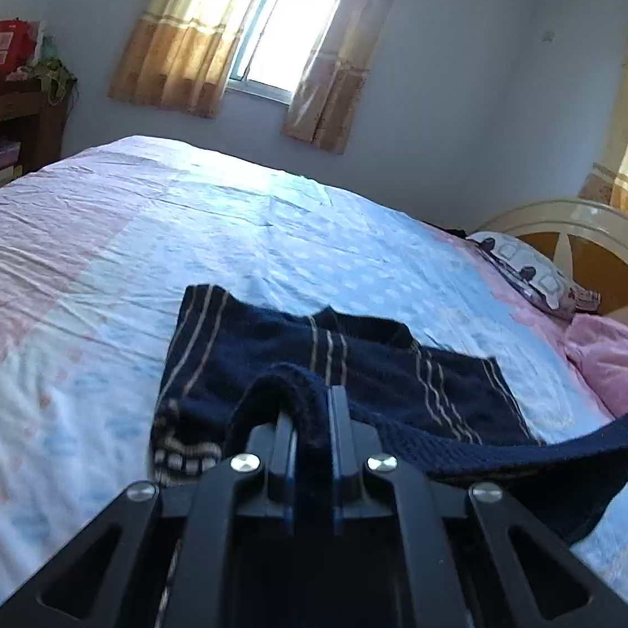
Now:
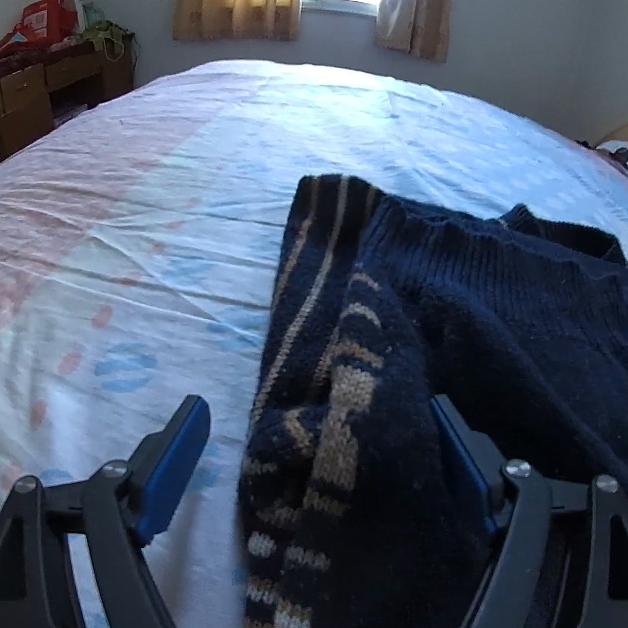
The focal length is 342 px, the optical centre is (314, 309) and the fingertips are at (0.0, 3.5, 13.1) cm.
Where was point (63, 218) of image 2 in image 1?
[37, 285]
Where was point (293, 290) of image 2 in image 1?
[177, 352]
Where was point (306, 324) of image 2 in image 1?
[181, 370]
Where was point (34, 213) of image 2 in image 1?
[15, 276]
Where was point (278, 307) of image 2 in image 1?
[168, 362]
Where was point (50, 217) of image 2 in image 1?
[27, 282]
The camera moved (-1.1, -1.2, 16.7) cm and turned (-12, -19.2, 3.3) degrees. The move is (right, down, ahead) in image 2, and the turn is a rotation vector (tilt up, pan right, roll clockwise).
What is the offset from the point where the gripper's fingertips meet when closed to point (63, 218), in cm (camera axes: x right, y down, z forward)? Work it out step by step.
In image 1: (37, 285)
Lens distortion: too large to triangulate
Estimated depth ≈ 20.5 cm
Right of the camera ≈ -19.3 cm
Down from the camera ≈ -7.1 cm
Offset = (right, down, depth) − fingertips = (-19.3, -7.1, 20.5) − (0.0, 3.5, 13.1) = (-19.3, -10.6, 7.4) cm
Between the fingers? no
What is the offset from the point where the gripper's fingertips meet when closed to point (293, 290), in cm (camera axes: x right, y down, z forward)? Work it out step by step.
In image 1: (177, 352)
Lens distortion: small
Corrected for the turn = (177, 352) rotated by (12, 19.2, -3.3) degrees = (299, 283)
Shift in y = 283 − 290 = -7 px, too small to triangulate
Estimated depth ≈ 15.6 cm
Right of the camera = (x − centre x) × depth ÷ focal length = (293 − 314) × 15.6 ÷ 342 = -1.0 cm
Down from the camera = (y − centre y) × depth ÷ focal length = (290 − 309) × 15.6 ÷ 342 = -0.9 cm
Offset = (right, down, depth) − fingertips = (-1.0, -0.9, 15.6) − (0.0, 3.5, 13.1) = (-1.0, -4.4, 2.5) cm
Between the fingers? no
